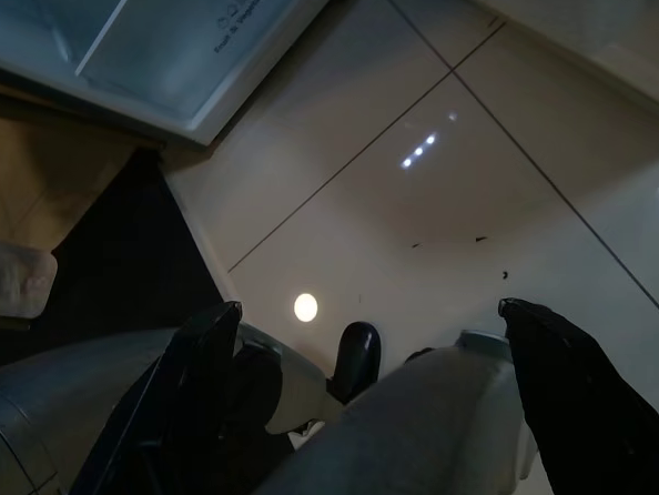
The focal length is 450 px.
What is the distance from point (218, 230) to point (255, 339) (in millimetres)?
522

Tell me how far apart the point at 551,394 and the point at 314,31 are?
860mm

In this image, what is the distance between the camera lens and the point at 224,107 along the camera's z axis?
33.06 inches

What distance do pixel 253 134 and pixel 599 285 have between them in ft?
2.122

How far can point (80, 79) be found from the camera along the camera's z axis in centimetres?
67.2

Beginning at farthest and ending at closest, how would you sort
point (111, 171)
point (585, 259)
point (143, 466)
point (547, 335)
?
point (111, 171) → point (585, 259) → point (547, 335) → point (143, 466)

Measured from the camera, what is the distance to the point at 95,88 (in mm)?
694

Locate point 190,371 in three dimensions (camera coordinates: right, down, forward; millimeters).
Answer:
(-25, 23, 83)

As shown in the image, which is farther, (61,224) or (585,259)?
(61,224)

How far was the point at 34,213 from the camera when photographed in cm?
113.9

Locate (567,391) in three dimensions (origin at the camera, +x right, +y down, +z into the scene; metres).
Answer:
(0.045, 0.027, 0.084)

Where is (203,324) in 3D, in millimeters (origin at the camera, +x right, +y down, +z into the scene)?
(-26, 16, 95)

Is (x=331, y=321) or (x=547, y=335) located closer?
(x=547, y=335)

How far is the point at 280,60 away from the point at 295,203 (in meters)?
0.285

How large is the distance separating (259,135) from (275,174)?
3.61 inches

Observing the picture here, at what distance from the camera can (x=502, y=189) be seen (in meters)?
0.648

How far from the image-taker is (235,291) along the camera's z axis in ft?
2.850

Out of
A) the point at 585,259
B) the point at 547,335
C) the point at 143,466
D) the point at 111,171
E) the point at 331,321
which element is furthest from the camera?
the point at 111,171

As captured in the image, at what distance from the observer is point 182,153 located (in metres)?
0.966

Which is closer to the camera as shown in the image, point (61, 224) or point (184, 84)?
point (184, 84)

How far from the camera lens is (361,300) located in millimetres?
739

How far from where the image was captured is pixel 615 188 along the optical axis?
0.581 m

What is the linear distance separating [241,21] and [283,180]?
10.93 inches
